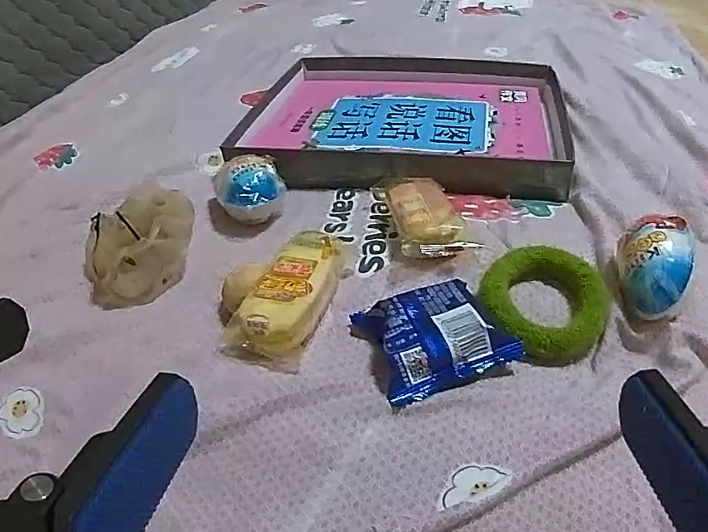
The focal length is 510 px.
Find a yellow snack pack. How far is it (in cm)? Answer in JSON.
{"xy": [275, 320], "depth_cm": 26.1}
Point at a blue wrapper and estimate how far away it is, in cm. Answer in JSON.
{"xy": [437, 335], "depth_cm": 24.8}
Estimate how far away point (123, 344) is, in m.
0.273
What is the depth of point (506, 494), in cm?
20.1
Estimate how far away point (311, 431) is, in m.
0.224
